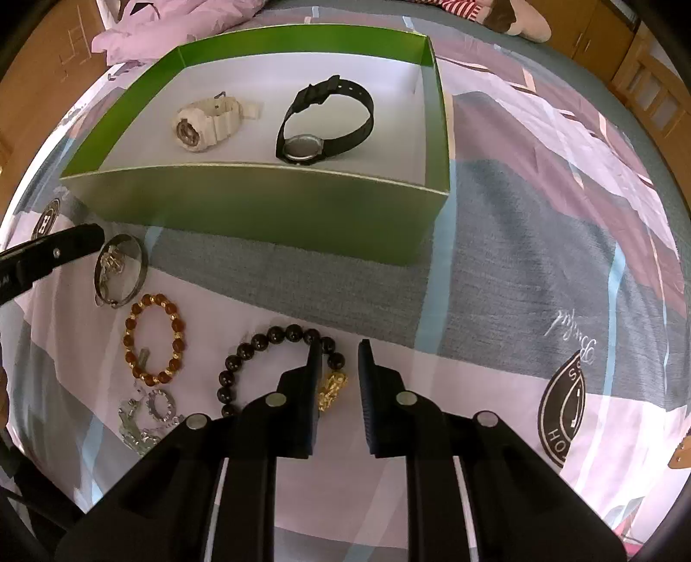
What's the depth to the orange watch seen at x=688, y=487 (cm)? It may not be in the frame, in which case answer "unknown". unknown
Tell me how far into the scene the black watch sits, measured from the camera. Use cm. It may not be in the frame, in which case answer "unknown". About 19.8 cm from the camera.
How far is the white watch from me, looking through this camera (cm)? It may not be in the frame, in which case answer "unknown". 16.5 cm.
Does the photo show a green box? yes
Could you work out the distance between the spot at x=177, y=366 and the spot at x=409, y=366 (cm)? Close to 13.8 cm.
